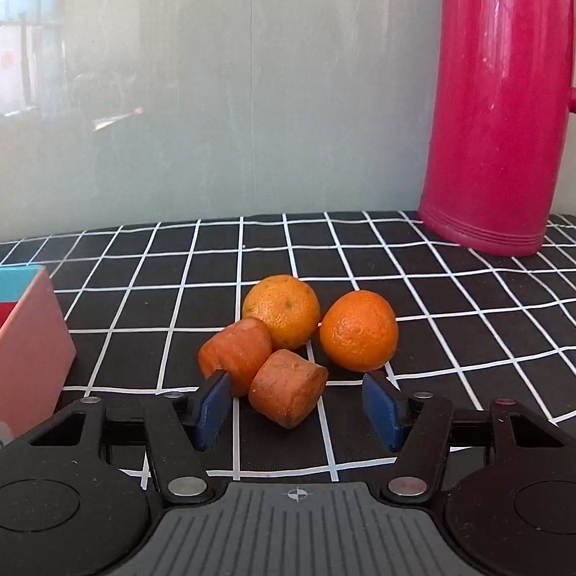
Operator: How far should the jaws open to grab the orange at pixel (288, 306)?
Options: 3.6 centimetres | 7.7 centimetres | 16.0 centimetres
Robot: 3.6 centimetres
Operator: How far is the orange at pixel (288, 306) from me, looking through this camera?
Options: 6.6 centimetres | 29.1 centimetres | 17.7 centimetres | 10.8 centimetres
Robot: 17.7 centimetres
